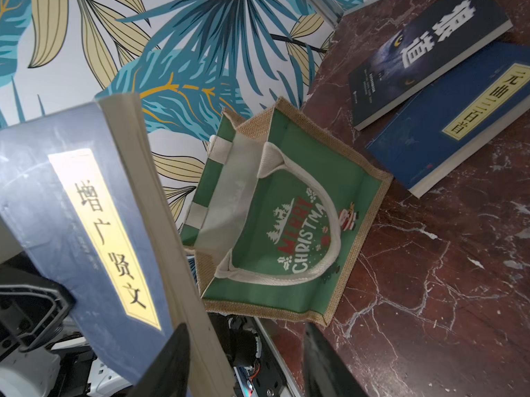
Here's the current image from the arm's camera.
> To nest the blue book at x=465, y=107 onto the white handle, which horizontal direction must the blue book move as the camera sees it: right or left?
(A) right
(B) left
B
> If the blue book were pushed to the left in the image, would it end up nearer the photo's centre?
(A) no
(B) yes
B
